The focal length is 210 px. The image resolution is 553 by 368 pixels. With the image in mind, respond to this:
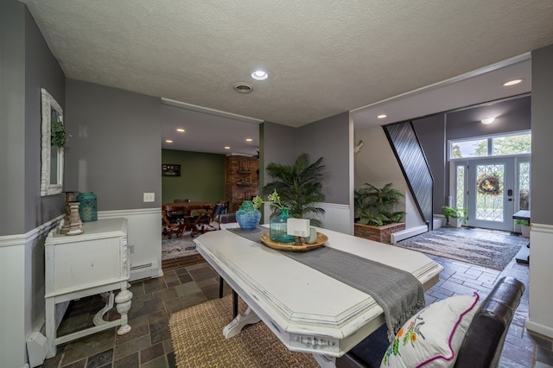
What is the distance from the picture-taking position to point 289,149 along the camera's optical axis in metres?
4.20

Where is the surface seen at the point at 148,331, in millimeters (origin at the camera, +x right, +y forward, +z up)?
(-1081, 1784, -1241)

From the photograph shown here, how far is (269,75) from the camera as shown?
2.22 meters

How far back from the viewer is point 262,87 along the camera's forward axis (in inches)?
98.7

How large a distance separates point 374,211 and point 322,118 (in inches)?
100

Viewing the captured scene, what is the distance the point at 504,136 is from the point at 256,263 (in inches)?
287

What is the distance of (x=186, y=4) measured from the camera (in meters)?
1.35

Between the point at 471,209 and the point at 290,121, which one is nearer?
the point at 290,121

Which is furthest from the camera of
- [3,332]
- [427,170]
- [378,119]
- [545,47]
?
[427,170]

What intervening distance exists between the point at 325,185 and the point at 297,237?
247cm

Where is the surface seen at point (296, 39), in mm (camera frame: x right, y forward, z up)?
(160, 1667, 1139)

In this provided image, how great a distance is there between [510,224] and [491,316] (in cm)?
709

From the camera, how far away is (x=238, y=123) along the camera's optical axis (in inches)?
161

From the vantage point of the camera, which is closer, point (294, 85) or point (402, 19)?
point (402, 19)

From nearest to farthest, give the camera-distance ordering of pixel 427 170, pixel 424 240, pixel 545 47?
pixel 545 47 < pixel 424 240 < pixel 427 170

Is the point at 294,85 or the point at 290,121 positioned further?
the point at 290,121

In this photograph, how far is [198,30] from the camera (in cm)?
158

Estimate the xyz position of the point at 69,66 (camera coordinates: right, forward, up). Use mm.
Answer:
(-2035, 2082, 1151)

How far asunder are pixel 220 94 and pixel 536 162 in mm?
3198

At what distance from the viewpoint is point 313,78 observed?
7.50 feet

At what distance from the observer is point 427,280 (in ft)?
3.50

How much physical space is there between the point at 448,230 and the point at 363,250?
19.0ft

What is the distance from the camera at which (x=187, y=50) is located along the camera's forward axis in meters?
1.81
